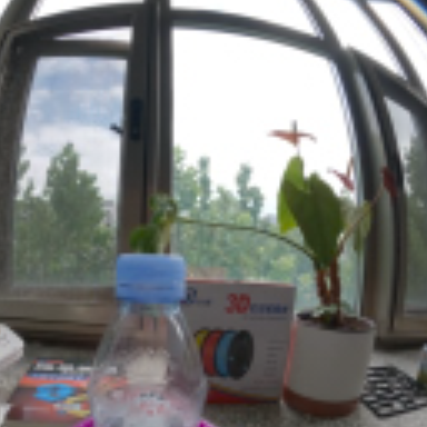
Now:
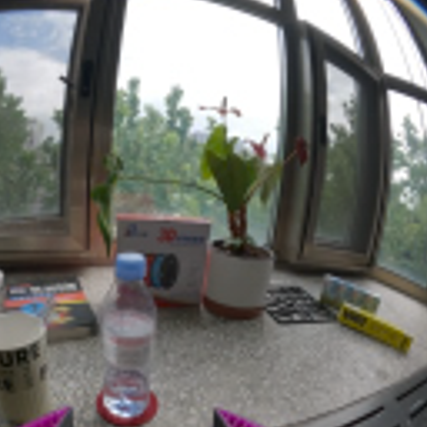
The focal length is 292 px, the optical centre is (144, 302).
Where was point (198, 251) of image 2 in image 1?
[279, 326]
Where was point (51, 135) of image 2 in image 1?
[103, 189]
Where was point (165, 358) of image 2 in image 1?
out of view
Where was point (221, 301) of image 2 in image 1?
[308, 394]
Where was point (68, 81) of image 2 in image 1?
[120, 130]
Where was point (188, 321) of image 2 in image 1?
[263, 425]
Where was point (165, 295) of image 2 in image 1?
[233, 387]
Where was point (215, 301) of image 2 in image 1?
[299, 394]
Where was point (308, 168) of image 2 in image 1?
[391, 218]
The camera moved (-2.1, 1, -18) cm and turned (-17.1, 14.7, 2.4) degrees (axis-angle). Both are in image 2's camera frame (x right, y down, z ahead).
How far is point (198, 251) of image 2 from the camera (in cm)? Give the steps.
Same point in image 1: (279, 326)
Lens distortion: too large to triangulate
Depth ~ 65.1 cm
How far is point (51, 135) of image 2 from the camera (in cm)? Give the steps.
Same point in image 1: (103, 189)
Lens distortion: too large to triangulate
Depth ~ 77.4 cm
